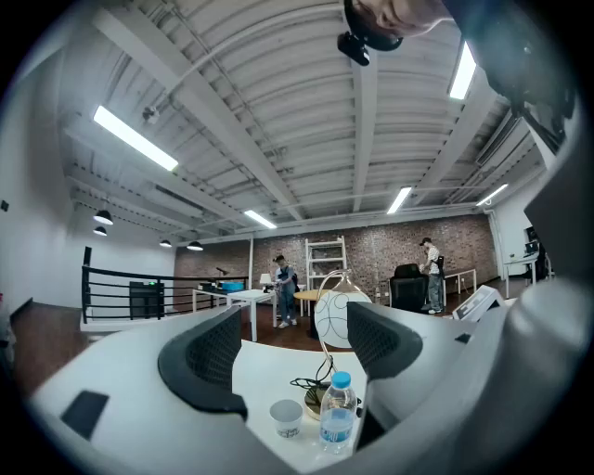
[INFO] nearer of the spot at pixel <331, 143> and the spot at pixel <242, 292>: The spot at pixel <331, 143>
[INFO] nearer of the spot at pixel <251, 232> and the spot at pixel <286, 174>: The spot at pixel <286, 174>
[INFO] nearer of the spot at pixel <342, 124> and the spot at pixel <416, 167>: The spot at pixel <342, 124>
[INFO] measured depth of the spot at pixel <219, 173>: 235 cm
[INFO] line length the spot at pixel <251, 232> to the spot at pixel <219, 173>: 291 cm
